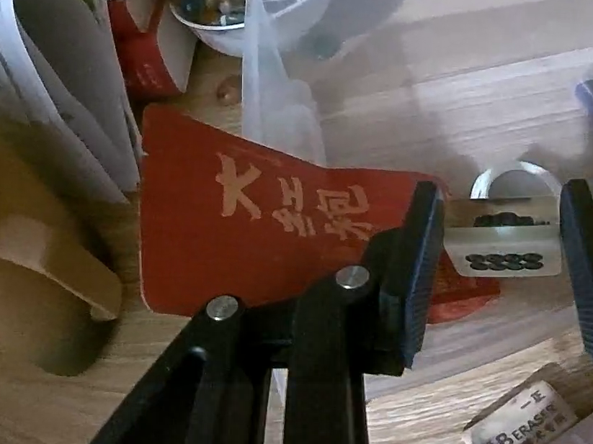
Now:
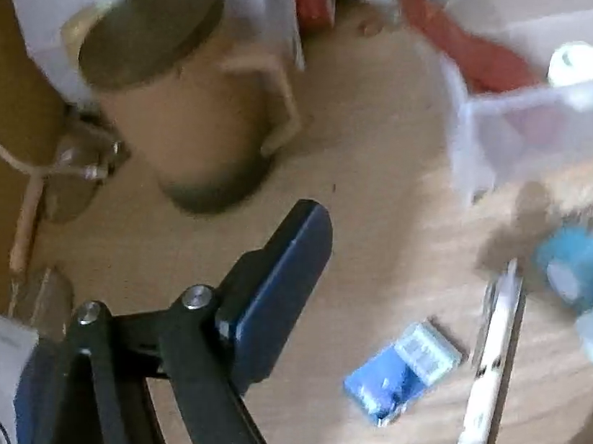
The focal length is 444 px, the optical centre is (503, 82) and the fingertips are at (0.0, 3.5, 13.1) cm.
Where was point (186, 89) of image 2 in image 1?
out of view
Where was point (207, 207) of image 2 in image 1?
[62, 370]
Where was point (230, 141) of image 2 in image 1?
[46, 324]
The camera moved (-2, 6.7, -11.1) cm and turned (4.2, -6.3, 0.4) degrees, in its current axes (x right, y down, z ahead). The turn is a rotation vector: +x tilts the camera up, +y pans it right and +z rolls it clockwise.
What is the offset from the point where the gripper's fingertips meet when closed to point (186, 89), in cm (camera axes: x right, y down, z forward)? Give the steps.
Match in image 1: out of view, so can't triangulate
Depth ~ 16.4 cm
Right of the camera ~ -14.4 cm
Down from the camera ~ 0.3 cm
From the fingertips = (right, down, depth) - fingertips = (-14.4, 0.3, 16.4) - (0.0, 3.5, 13.1) = (-14.4, -3.2, 3.3) cm
If I closed now, would that point be between the fingertips? no
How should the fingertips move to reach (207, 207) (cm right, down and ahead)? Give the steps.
Match in image 1: (62, 370)
Lens distortion: too large to triangulate
Depth ~ 20.8 cm
Right of the camera ~ -17.1 cm
Down from the camera ~ 7.2 cm
From the fingertips = (right, down, depth) - fingertips = (-17.1, 7.2, 20.8) - (0.0, 3.5, 13.1) = (-17.1, 3.7, 7.7) cm
If I closed now, would that point be between the fingertips? no
